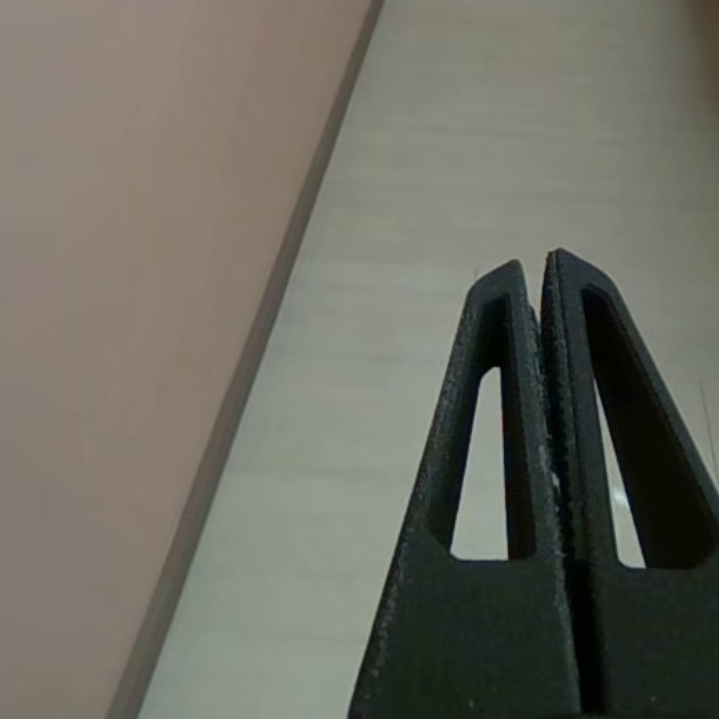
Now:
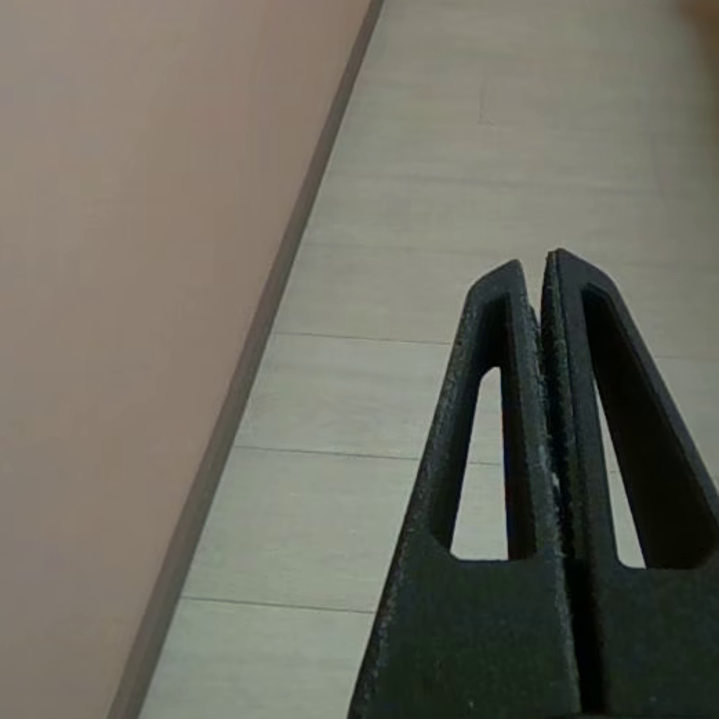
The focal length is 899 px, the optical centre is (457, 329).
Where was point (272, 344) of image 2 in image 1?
[298, 264]
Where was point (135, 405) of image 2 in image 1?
[192, 281]
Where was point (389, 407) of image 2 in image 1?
[405, 316]
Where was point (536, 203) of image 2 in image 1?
[536, 149]
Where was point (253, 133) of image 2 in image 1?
[284, 70]
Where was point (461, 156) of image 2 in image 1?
[468, 109]
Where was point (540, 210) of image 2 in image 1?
[540, 155]
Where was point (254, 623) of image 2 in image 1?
[289, 485]
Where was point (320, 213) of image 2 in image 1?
[339, 156]
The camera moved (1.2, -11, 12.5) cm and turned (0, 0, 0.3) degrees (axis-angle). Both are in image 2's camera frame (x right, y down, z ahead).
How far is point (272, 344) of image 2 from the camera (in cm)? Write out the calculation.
Match in image 1: (298, 264)
Lens distortion: small
With the camera's turn undone = (298, 264) rotated by (0, 0, -0.3) degrees = (298, 265)
Shift in y = 265 − 344 = -79 px
Pixels from centre = 265 − 329 = -64 px
Depth = (focal length × move down − pixels from centre × move ahead) / shift = (899 × (-11) − (-64) × 12.5) / (-79) = (-9889 − (-800)) / (-79) = -9089 / (-79) = 115.1 cm
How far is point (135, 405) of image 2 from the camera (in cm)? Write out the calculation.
Match in image 1: (192, 281)
Lens distortion: small
With the camera's turn undone = (192, 281) rotated by (0, 0, -0.3) degrees = (192, 282)
Shift in y = 282 − 405 = -123 px
Pixels from centre = 282 − 329 = -47 px
Depth = (focal length × move down − pixels from centre × move ahead) / shift = (899 × (-11) − (-47) × 12.5) / (-123) = (-9889 − (-587.5)) / (-123) = -9301.5 / (-123) = 75.6 cm
